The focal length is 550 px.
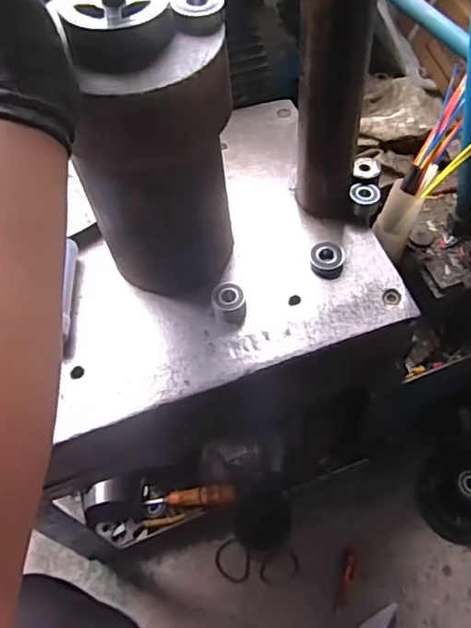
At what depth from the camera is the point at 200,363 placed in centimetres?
55.1

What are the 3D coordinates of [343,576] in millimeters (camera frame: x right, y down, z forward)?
(170, 390, 829)

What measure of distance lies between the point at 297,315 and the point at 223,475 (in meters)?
0.385

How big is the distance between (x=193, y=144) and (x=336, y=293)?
0.735 feet

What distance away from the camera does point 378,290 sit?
1.902 ft

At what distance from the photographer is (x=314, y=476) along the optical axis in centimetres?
90.2

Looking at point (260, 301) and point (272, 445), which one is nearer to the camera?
point (260, 301)

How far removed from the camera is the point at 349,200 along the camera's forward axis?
623mm

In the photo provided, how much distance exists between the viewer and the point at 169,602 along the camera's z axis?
86.8 centimetres

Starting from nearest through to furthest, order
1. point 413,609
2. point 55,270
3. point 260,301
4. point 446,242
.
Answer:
point 55,270 → point 260,301 → point 446,242 → point 413,609

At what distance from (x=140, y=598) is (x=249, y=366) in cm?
52.7

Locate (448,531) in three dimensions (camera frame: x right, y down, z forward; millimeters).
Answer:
(347, 345, 860)

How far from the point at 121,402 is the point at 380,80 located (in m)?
0.726

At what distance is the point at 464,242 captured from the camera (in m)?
0.696

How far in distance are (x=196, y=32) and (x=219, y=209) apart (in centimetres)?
19.0

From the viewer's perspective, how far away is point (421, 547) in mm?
859

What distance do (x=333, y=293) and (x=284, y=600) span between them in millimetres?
504

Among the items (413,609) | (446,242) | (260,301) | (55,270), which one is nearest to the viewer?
(55,270)

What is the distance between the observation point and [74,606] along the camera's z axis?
17.42 inches

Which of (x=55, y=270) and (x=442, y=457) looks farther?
(x=442, y=457)

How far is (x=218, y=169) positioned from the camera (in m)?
0.533

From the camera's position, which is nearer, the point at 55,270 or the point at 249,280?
the point at 55,270

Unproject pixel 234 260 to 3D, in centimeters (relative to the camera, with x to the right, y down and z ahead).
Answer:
(0.5, -6.1, 61.8)
